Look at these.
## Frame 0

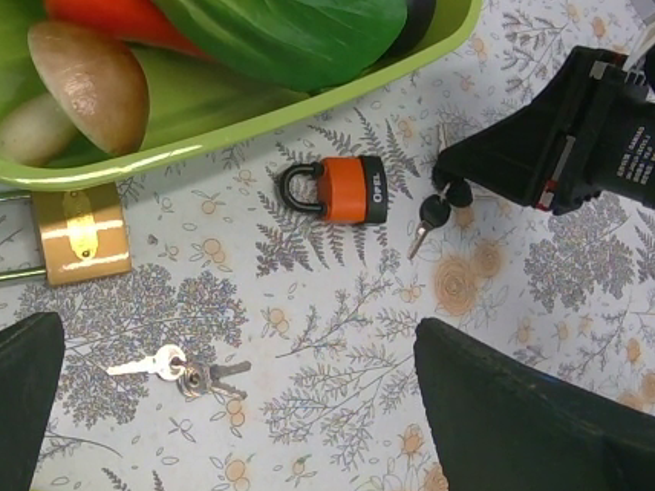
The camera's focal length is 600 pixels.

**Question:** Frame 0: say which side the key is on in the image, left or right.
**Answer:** Left.

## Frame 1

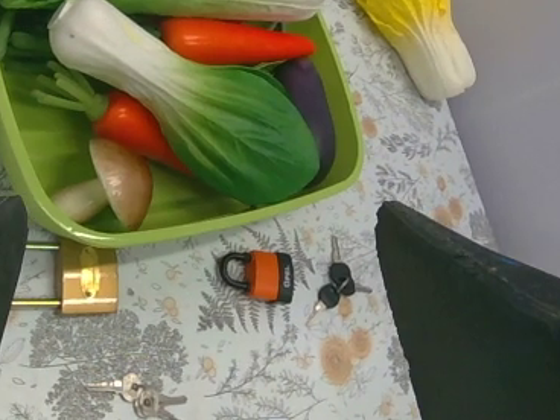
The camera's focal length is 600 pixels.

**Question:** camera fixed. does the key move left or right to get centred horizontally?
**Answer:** Right.

